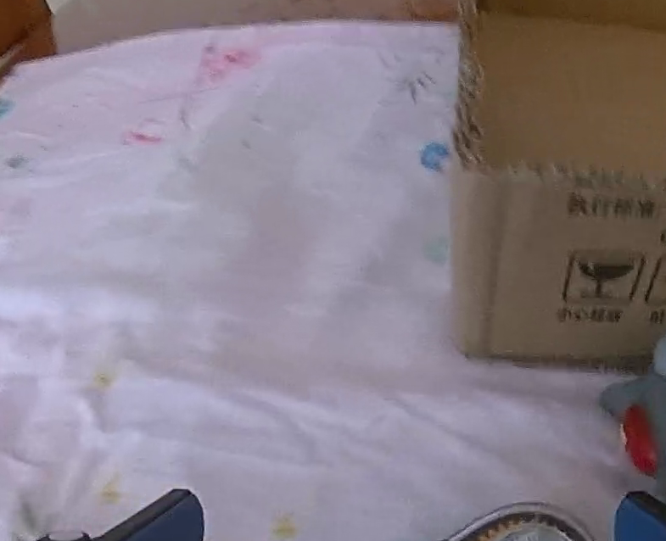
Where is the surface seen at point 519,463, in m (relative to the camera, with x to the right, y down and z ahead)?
(0.053, 0.055, 0.170)

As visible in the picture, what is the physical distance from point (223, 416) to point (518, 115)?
17.8cm

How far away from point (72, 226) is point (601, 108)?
0.244 m

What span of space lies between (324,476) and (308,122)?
178 millimetres

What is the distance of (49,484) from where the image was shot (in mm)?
178

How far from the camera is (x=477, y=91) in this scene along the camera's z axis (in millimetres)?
165

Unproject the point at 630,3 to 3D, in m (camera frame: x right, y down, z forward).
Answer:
(0.170, -0.165, 0.322)

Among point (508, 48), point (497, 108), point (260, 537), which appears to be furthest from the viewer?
point (508, 48)

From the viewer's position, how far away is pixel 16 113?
1.160 ft

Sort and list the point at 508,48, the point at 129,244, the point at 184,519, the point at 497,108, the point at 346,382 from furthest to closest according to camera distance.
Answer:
the point at 508,48
the point at 497,108
the point at 129,244
the point at 346,382
the point at 184,519

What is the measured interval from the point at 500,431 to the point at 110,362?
13.2 cm

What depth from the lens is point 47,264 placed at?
248mm

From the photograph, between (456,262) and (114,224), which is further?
(114,224)

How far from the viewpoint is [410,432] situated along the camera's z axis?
181 millimetres

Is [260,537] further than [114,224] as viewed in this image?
No

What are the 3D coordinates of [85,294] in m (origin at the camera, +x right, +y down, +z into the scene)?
(-0.096, 0.007, 0.232)

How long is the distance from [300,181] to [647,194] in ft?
0.519

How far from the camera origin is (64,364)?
0.690 ft

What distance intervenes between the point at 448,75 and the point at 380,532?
0.239m

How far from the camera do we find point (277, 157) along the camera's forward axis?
0.279 m

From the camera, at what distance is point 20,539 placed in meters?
0.164

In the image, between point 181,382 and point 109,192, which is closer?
point 181,382

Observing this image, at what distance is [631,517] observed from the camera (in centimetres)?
11.5
